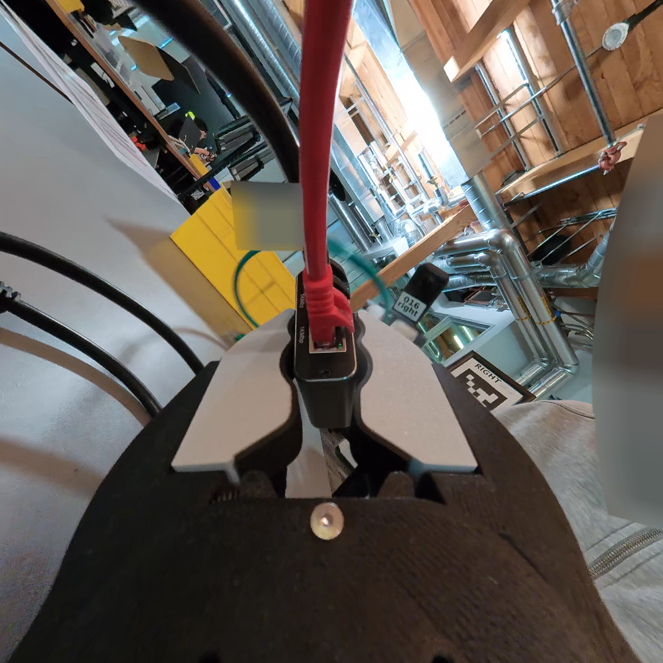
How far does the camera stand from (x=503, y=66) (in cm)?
246.8

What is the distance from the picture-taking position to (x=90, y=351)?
0.127m

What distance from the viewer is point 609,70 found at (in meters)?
1.931

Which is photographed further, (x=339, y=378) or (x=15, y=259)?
(x=15, y=259)

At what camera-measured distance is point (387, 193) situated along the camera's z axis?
4.676m

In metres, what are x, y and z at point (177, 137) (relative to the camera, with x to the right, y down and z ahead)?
(-1.827, -2.298, 3.297)

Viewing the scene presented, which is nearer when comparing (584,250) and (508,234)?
(508,234)

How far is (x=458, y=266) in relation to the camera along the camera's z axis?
326.9 centimetres

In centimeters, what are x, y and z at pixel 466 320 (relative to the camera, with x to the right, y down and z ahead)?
(187.0, -15.0, 384.8)

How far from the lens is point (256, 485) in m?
0.059

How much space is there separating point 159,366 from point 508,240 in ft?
9.487

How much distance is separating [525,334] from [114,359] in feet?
11.695

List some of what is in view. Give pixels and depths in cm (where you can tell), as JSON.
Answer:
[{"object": "red cord", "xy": [319, 161]}, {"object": "switch", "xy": [325, 366], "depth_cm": 9.4}, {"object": "grey sleeve", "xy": [559, 466], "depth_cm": 30.1}, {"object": "yellow bin", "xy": [229, 265], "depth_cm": 40.1}, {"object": "grey table", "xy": [71, 201], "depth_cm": 21.8}]

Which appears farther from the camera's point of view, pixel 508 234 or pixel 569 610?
pixel 508 234

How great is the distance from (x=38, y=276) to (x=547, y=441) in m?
0.471

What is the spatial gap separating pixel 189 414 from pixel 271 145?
7.1 centimetres

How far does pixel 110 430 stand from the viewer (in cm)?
11.7

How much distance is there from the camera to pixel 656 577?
0.696 ft
